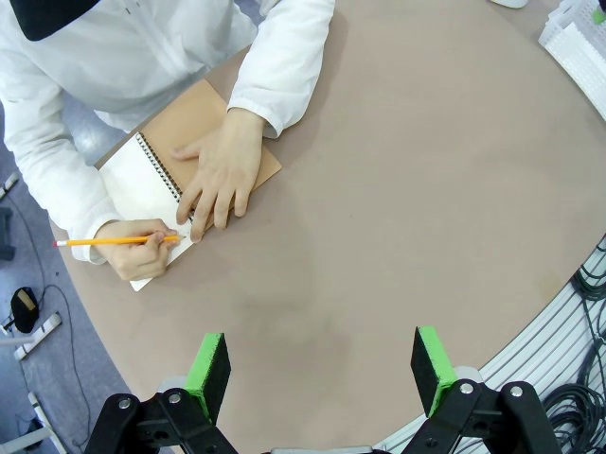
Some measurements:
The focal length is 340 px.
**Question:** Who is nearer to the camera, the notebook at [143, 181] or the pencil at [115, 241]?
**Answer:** the pencil

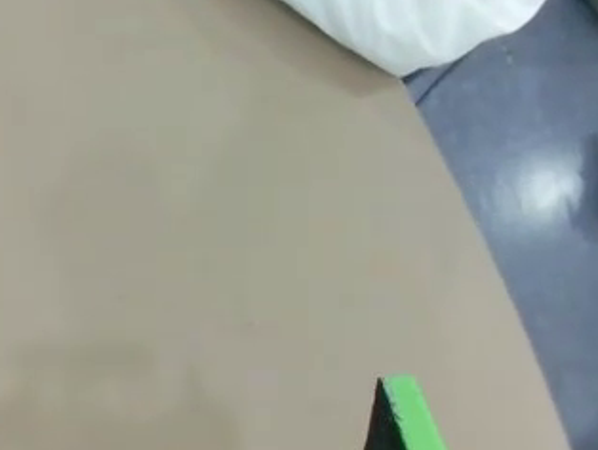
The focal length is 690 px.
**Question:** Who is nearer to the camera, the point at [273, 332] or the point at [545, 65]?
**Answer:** the point at [273, 332]

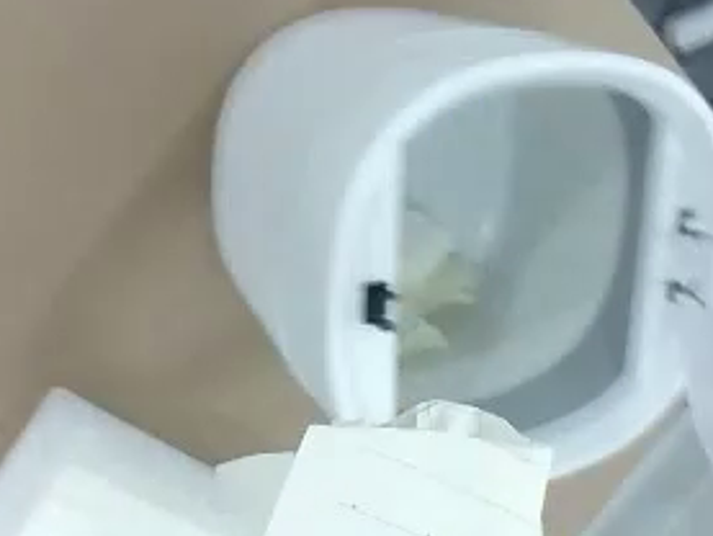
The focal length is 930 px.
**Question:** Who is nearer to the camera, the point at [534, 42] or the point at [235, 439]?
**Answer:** the point at [534, 42]

